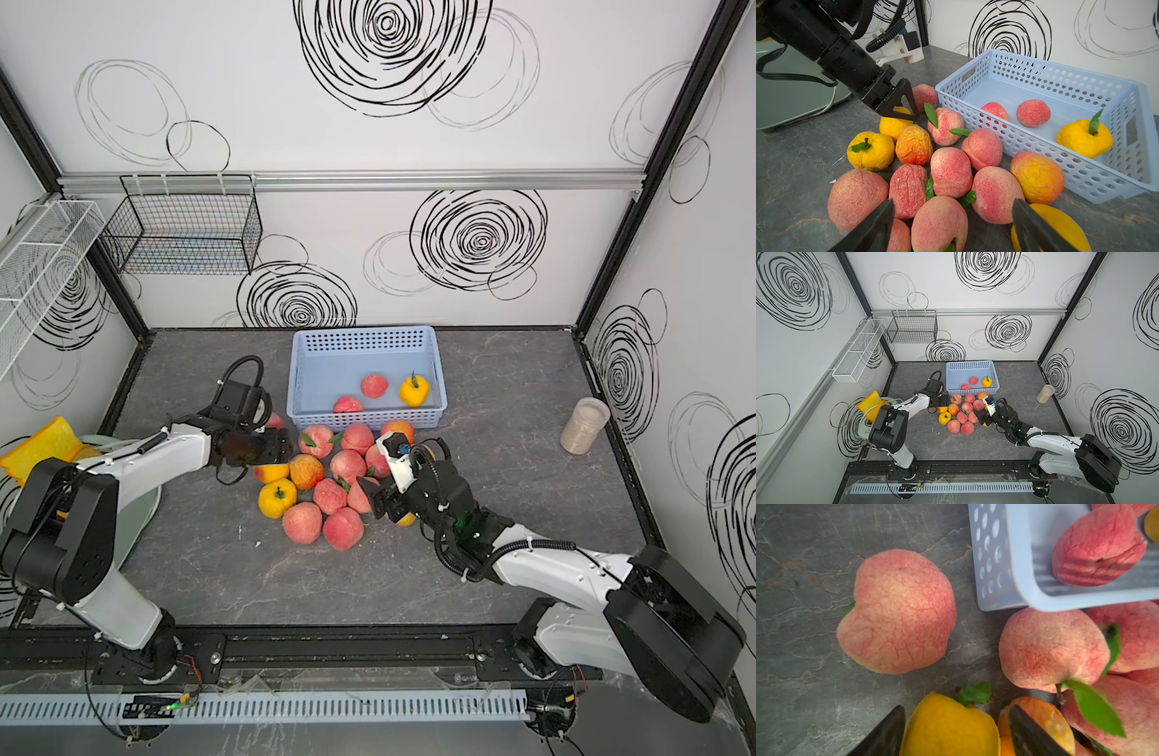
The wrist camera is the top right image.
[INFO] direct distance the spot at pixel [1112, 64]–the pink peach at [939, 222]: 55 centimeters
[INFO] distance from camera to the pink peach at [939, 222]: 15 centimeters
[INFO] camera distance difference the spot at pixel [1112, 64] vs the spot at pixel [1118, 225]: 17 centimeters
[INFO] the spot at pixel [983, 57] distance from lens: 40 centimeters
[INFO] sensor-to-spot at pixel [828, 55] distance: 18 centimeters
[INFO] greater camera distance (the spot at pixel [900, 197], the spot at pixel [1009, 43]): the spot at pixel [1009, 43]
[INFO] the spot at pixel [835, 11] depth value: 16 centimeters
